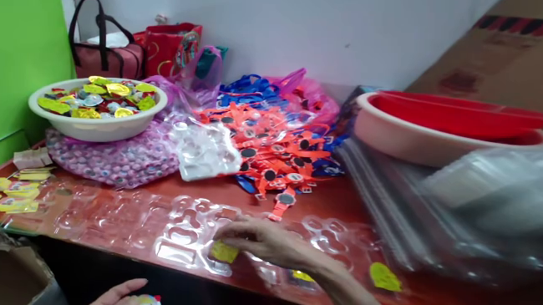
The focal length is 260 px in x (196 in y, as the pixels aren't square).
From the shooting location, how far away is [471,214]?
0.52m

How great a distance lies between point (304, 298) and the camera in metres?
0.41

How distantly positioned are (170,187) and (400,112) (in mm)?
484

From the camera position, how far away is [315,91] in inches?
36.97

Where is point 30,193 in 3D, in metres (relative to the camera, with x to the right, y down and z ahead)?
(-0.422, 0.091, 0.349)

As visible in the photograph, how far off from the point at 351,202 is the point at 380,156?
0.15 meters

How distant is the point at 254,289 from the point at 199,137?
40.7 cm

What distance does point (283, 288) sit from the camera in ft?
1.33

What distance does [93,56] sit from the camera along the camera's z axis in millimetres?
591

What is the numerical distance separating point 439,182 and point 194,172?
1.263ft

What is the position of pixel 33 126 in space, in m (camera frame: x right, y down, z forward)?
(-0.502, -0.092, 0.445)

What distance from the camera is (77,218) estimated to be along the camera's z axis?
345 mm

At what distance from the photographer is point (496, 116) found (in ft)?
2.22

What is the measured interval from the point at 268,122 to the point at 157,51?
1.307 ft

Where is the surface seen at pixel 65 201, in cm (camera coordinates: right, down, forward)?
(-34.9, 10.9, 36.3)

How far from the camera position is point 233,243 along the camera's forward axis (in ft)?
1.25

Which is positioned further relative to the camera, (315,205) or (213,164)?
(315,205)

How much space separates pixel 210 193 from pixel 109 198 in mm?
217

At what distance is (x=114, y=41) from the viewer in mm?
632
